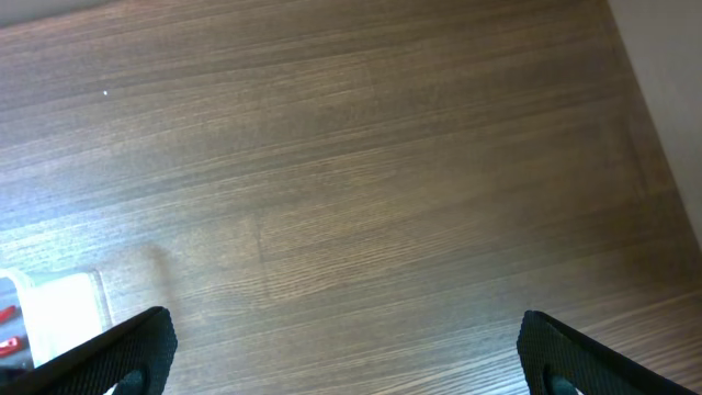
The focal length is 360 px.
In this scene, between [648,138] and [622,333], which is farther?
[648,138]

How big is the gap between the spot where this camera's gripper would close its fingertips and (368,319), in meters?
0.307

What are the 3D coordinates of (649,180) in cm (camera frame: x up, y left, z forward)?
(1.9, -35.9, 41.9)

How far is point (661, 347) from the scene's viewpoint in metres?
0.396

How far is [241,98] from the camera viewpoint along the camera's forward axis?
407mm

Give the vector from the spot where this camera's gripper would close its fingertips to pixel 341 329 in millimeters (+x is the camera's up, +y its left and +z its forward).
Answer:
(-109, 6, 288)

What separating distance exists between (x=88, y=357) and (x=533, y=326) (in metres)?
0.097

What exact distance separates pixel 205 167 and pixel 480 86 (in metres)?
0.333

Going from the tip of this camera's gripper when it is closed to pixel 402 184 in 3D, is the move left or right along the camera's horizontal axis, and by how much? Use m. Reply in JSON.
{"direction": "right", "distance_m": 0.062}

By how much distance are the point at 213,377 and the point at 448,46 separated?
1.500 feet

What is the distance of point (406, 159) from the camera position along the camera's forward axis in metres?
0.408

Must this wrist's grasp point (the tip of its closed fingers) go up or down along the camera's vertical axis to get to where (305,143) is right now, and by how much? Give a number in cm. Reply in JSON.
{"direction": "up", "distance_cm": 9.5}

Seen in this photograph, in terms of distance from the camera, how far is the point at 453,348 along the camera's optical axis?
38.6 centimetres

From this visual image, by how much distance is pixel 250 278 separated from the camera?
384 millimetres

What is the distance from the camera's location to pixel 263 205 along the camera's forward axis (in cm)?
39.4

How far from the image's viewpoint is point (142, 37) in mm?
410

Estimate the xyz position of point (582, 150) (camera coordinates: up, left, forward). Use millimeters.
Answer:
(54, -279, 419)

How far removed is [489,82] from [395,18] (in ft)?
0.451

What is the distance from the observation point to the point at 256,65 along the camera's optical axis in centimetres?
41.2

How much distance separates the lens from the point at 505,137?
1.366 feet

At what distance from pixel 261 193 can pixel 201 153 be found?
82mm

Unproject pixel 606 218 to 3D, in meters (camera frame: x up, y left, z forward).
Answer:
(-0.027, -0.301, 0.411)

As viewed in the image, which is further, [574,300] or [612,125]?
[612,125]

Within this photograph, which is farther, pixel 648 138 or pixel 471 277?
pixel 648 138

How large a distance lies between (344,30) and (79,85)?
1.019 feet
